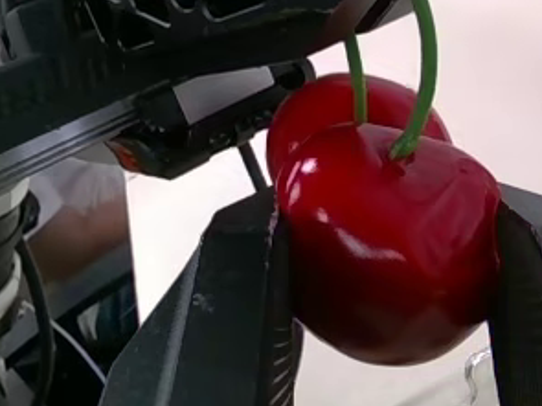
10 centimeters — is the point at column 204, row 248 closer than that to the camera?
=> Yes.
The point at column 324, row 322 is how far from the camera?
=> Around 9 centimeters.
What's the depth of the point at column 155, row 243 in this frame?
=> Around 57 centimeters.
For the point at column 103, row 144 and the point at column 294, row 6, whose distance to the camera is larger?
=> The point at column 103, row 144.
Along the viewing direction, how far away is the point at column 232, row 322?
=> Around 7 centimeters.
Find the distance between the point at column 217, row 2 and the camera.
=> Around 8 centimeters.
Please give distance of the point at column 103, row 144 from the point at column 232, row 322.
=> Around 7 centimeters.
